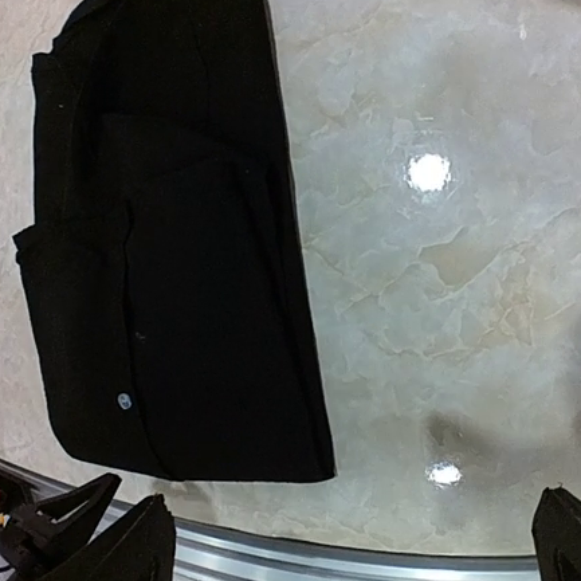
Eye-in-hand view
To move the black garment near <161, 263> closer to the middle of the picture, which way would it have to go, right or left?
a: left b: right

b: right

If this photo were flipped top to bottom, which half would the part of the black garment near <161, 263> appear in, right or left?
a: right b: left

b: left

